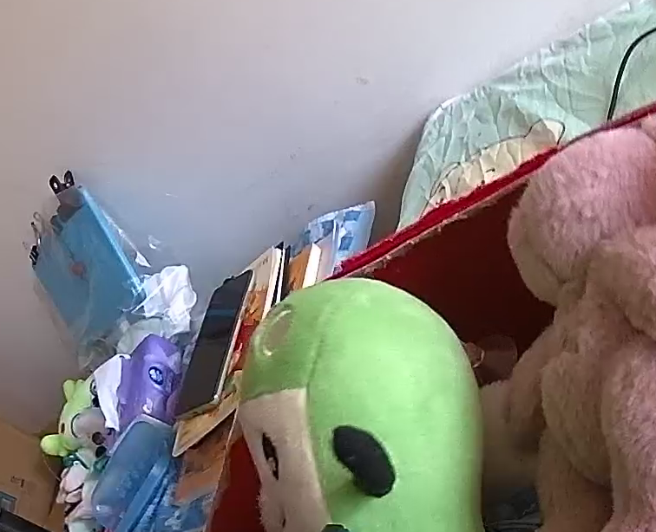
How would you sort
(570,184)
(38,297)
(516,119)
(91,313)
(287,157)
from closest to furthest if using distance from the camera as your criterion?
(570,184) < (516,119) < (287,157) < (91,313) < (38,297)

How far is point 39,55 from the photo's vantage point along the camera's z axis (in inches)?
28.98

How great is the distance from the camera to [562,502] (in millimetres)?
163

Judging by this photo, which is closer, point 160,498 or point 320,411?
point 320,411

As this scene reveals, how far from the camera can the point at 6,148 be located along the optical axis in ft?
2.826

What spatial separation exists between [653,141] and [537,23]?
47.2 cm

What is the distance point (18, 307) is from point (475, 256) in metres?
1.100

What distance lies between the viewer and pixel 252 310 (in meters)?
0.652

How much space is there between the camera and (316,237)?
0.730 m

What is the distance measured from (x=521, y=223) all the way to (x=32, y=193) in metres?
0.892

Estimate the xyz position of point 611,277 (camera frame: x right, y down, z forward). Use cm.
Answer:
(7.0, 0.1, 15.1)

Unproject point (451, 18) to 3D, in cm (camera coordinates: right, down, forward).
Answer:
(11.2, -24.9, 60.5)

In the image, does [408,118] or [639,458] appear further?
[408,118]

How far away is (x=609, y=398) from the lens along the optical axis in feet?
0.450

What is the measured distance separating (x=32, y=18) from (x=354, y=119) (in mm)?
418

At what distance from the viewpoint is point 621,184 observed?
16.3 cm

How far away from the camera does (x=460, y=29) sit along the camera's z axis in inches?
24.02

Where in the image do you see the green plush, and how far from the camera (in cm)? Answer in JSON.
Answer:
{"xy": [382, 418], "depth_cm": 17.4}
